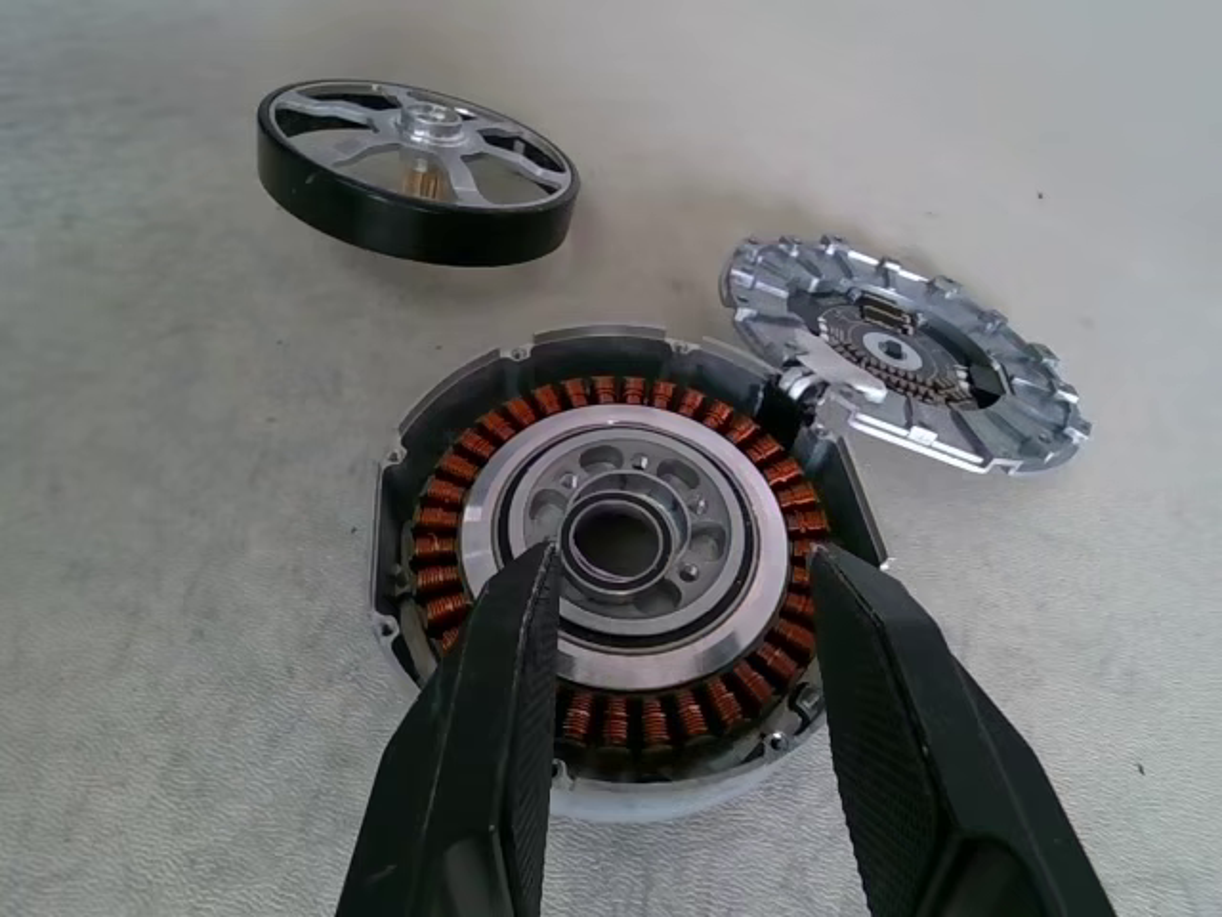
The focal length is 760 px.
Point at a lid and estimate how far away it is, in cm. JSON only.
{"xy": [892, 354], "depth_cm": 18.5}
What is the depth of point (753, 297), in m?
0.179
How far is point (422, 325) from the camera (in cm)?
19.4
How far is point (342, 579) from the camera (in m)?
0.151
